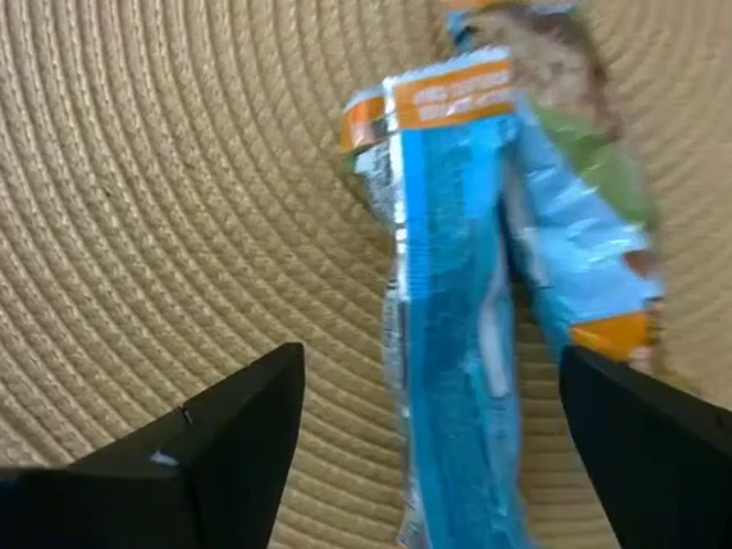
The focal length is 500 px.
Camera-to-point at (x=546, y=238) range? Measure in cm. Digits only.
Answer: 11.1
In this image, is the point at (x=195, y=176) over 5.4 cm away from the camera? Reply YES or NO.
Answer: YES
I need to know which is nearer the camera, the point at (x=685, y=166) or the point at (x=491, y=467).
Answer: point at (x=491, y=467)
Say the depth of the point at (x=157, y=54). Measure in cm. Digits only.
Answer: 12.4
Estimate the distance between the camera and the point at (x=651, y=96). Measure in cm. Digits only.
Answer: 13.1
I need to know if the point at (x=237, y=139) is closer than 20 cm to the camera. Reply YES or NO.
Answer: YES
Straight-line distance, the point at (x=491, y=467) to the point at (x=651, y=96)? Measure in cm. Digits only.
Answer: 10.7
